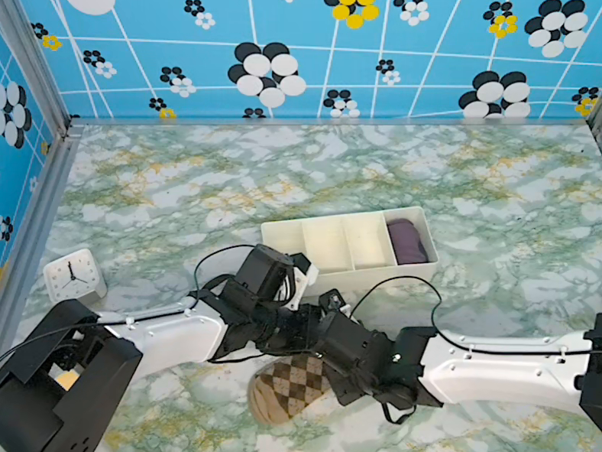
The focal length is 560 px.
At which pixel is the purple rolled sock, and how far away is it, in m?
(406, 242), 0.970 m
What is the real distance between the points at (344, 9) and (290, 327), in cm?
59.7
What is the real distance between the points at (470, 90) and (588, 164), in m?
0.28
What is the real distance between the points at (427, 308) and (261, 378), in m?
0.30
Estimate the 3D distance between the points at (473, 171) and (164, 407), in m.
0.72
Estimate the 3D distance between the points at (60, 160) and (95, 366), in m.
0.82
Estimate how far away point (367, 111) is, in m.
1.26
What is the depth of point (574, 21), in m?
1.07
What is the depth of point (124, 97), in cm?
122.8
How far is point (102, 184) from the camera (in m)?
1.13
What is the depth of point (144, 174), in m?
1.14
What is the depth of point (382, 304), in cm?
94.8
